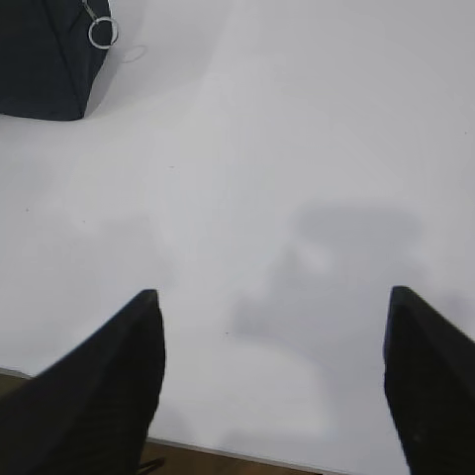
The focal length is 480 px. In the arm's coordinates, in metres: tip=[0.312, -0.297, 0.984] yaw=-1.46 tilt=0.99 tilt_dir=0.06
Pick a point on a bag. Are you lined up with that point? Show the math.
Bag: pixel (32, 54)
Going straight down, the gripper lands at: (237, 450)
Error right in the picture ~ -0.174 m
Error up in the picture ~ 0.283 m
Picture right, in the arm's axes = (cos(yaw), sin(yaw)) = (cos(-1.46), sin(-1.46)) = (0.111, -0.994)
Picture up, in the arm's axes = (-sin(yaw), cos(yaw)) = (0.994, 0.111)
Move = error right * picture right + error up * picture up = -0.174 * (0.111, -0.994) + 0.283 * (0.994, 0.111) = (0.262, 0.204) m
Target = tip + move = (0.312, -0.297) + (0.262, 0.204) = (0.574, -0.093) m
Distance to move = sqrt(0.262**2 + 0.204**2) = 0.332 m
Lined up (within 0.02 m)? 0.332 >= 0.02, so no
